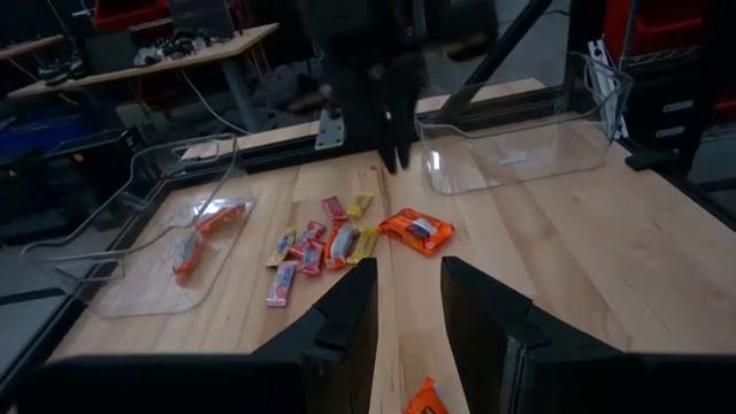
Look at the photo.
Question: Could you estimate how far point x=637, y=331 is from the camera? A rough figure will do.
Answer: 12 inches.

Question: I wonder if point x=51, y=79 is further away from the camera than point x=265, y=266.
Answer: Yep.

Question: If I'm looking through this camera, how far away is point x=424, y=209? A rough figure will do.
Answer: 19 inches.

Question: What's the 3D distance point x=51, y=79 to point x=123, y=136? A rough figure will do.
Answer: 40 inches.

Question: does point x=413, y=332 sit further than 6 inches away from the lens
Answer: Yep.

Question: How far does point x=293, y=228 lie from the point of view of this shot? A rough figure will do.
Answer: 19 inches.

